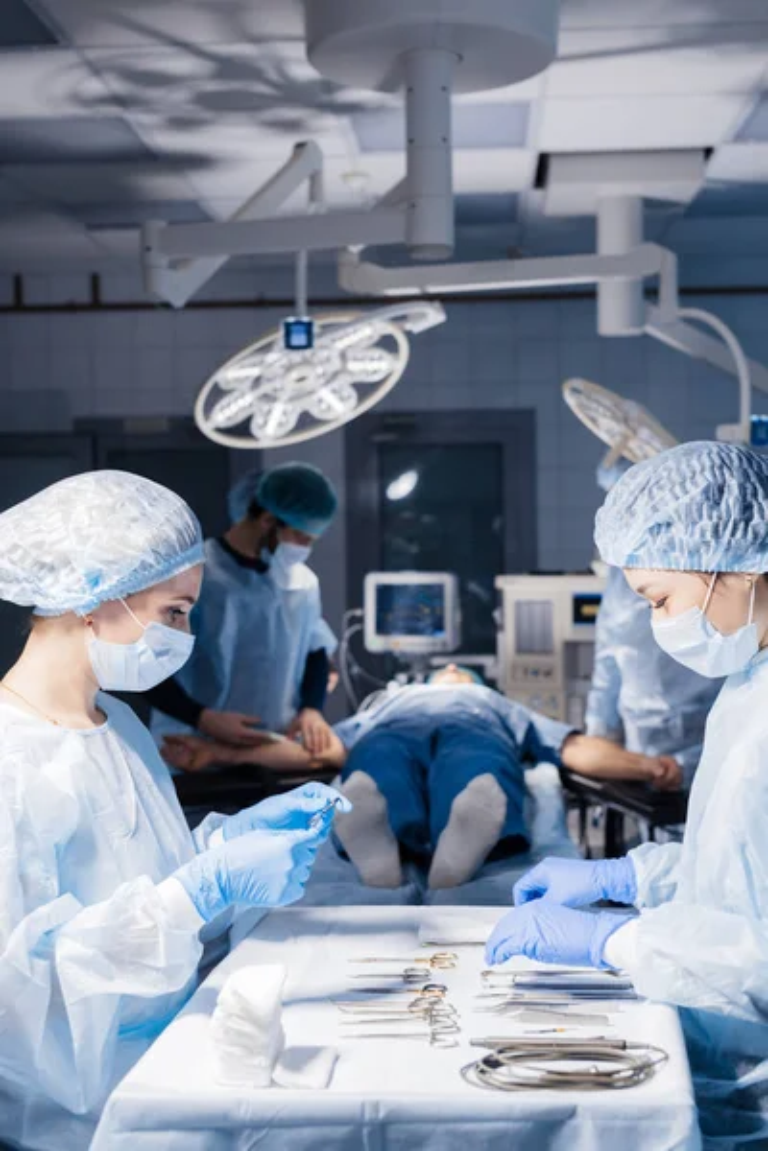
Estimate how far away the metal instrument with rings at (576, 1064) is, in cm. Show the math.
Edges: (465, 1065), (663, 1064)
Physical size ≈ 20.4 cm
Size in the image = sqrt((663 - 465)^2 + (1065 - 1064)^2) = 198 px
Focal length ≈ 1440 px
Depth = focal length * physical size / size in the image = 1440 * 20.4 / 198 = 148.4 cm
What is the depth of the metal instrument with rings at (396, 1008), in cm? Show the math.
Edges: (337, 1008), (455, 1009)
Physical size ≈ 13.7 cm
Size in the image = sqrt((455 - 337)^2 + (1009 - 1008)^2) = 118 px
Depth = focal length * physical size / size in the image = 1440 * 13.7 / 118 = 167.2 cm
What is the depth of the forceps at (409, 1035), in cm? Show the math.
Edges: (343, 1033), (459, 1040)
Physical size ≈ 12.8 cm
Size in the image = sqrt((459 - 343)^2 + (1040 - 1033)^2) = 116 px
Depth = focal length * physical size / size in the image = 1440 * 12.8 / 116 = 158.9 cm
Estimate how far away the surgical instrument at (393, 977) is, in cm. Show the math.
Edges: (351, 980), (432, 975)
Physical size ≈ 10.3 cm
Size in the image = sqrt((432 - 351)^2 + (980 - 975)^2) = 81 px
Depth = focal length * physical size / size in the image = 1440 * 10.3 / 81 = 183.1 cm
